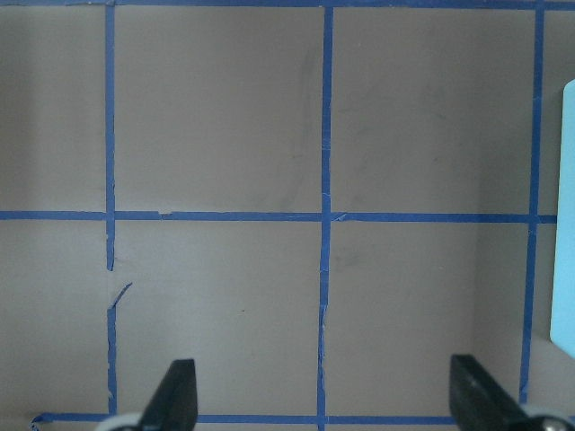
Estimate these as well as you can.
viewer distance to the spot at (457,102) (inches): 18.4
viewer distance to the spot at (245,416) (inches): 19.3
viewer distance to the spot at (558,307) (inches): 18.6
